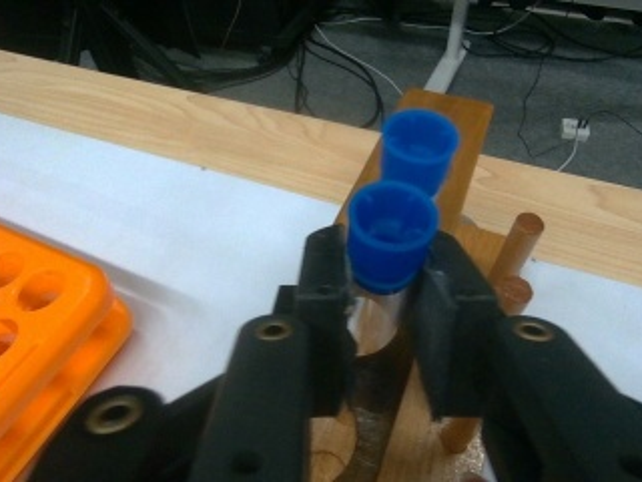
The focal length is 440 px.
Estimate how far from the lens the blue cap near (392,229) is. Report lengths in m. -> Roughly 0.081 meters.
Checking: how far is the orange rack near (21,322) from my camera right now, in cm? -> Roughly 15.4 centimeters.
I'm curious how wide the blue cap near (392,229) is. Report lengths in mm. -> Roughly 14 millimeters.
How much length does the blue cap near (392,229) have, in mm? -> Roughly 20 millimeters.
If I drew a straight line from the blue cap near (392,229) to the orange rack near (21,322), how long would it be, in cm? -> Roughly 14.6 centimeters.
